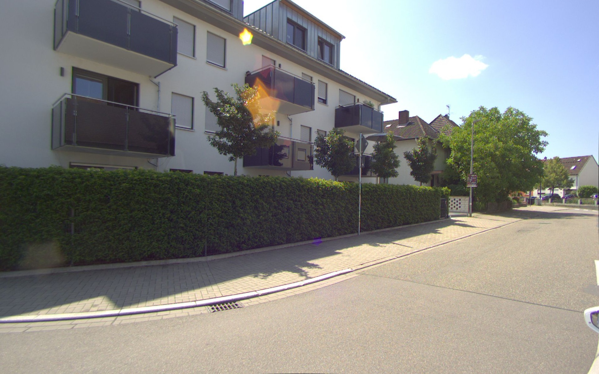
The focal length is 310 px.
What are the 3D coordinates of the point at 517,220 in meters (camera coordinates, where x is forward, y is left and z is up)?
(18.01, -12.63, -1.75)

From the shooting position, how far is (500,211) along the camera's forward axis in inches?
1004

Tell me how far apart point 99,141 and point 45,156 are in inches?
80.5

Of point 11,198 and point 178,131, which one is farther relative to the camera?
point 178,131

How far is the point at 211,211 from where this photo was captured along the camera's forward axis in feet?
23.5

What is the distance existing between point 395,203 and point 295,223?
644cm

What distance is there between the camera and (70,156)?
30.4ft

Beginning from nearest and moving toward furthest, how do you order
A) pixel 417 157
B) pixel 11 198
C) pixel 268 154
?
pixel 11 198, pixel 268 154, pixel 417 157

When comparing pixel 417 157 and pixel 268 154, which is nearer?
pixel 268 154

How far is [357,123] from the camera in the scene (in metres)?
17.9

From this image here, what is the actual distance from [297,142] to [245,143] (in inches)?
225

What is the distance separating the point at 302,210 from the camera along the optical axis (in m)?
9.42

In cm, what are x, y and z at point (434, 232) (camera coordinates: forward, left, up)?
(1226, -528, -166)

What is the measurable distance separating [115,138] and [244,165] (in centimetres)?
603

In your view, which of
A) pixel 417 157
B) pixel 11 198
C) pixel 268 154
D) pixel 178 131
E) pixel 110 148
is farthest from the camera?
pixel 417 157

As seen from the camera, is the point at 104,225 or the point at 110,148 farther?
the point at 110,148

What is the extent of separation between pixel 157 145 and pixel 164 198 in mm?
3391

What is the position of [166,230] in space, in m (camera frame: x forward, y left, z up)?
(6.76, 2.97, -0.87)

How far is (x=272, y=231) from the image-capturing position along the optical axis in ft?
28.1

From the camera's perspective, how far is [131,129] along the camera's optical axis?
29.3 ft

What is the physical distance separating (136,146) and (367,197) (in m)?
8.34

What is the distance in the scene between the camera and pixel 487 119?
25.9 meters

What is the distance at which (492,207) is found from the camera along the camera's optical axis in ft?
91.6
